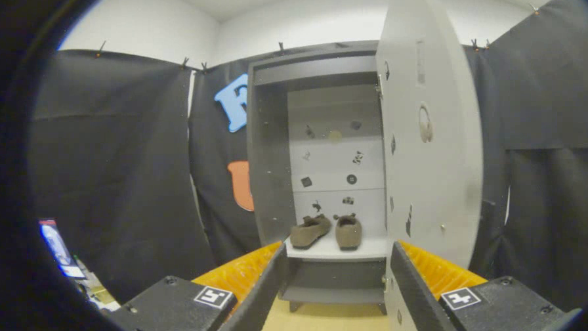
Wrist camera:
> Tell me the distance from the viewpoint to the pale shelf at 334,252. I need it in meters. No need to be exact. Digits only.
0.59
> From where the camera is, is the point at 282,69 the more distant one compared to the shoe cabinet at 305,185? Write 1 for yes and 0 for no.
0
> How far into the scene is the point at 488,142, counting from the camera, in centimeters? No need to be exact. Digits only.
72
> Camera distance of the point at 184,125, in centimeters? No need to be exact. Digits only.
122
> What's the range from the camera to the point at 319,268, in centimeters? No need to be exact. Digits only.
80
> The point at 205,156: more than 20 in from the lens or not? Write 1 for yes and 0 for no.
1
